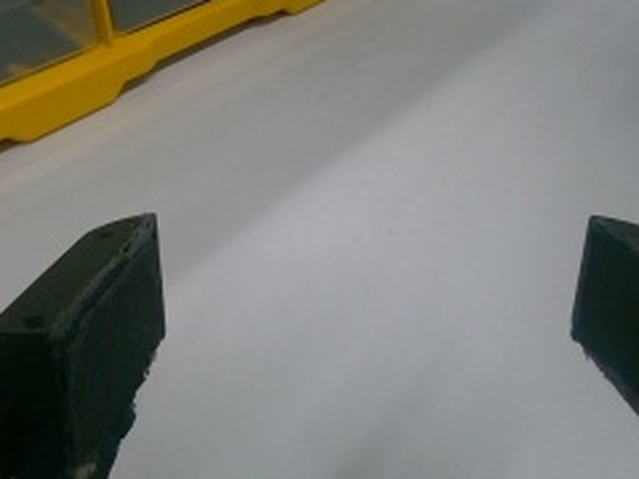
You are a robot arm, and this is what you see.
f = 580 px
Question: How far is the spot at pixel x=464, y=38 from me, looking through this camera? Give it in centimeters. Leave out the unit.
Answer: 37.4

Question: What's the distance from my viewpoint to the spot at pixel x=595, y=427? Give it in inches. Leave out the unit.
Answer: 7.9

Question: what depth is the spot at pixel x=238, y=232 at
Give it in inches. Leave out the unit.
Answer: 9.8

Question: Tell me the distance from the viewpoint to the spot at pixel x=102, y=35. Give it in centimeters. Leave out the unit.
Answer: 28.7

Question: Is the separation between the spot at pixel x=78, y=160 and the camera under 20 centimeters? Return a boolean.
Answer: False

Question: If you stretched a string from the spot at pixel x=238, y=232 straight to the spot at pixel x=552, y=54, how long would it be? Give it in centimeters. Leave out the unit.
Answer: 25.0

